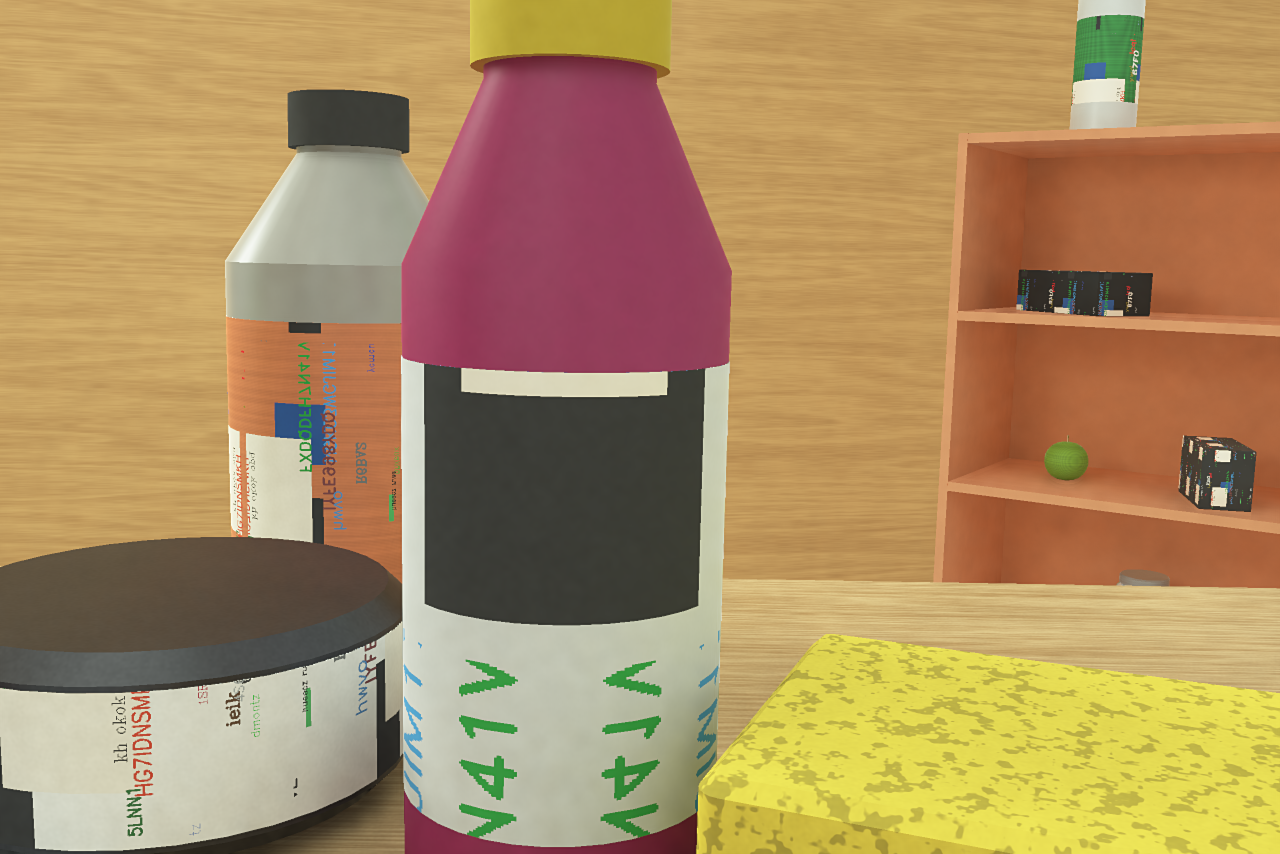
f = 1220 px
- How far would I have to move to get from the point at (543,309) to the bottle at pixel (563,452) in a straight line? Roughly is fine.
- Close to 2 centimetres.
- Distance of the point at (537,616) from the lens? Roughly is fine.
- 17 centimetres.
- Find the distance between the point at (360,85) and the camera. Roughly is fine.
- Roughly 241 centimetres.
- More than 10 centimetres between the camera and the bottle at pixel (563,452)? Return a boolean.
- True
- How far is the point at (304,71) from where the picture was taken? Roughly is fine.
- 239 centimetres or so.
